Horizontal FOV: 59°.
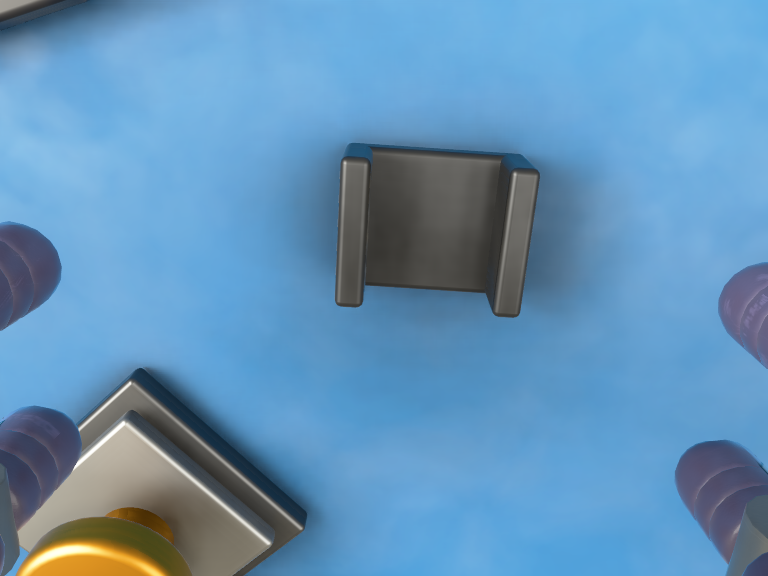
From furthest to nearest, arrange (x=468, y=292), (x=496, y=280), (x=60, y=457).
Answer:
(x=468, y=292) > (x=496, y=280) > (x=60, y=457)

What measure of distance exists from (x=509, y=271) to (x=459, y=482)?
0.302 feet

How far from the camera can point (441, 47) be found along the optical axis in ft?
0.614

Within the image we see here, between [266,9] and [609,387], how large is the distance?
0.158m

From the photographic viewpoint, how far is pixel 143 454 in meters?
0.214

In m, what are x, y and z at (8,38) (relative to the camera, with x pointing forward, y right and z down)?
(0.188, -0.104, -0.069)

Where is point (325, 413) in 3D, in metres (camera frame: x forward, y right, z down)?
(0.229, -0.020, 0.043)

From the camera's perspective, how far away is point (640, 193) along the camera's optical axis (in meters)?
0.201

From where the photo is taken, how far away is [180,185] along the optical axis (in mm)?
202

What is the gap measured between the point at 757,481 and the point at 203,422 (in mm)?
164

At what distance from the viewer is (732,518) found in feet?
0.455

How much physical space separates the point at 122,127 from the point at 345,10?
7.3 centimetres

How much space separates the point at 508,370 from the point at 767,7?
4.99 inches

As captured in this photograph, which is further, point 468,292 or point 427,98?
point 468,292

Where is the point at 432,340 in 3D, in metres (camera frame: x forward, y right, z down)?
(0.219, 0.016, 0.017)

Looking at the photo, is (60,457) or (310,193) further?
(310,193)

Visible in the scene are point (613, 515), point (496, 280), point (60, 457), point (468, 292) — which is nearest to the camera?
point (60, 457)

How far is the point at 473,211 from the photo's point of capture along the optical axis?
195 millimetres

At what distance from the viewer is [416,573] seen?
0.829 ft

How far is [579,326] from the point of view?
21.6 centimetres

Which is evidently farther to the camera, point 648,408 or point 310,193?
point 648,408

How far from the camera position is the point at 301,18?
185 millimetres

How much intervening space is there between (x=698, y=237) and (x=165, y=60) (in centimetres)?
16.5
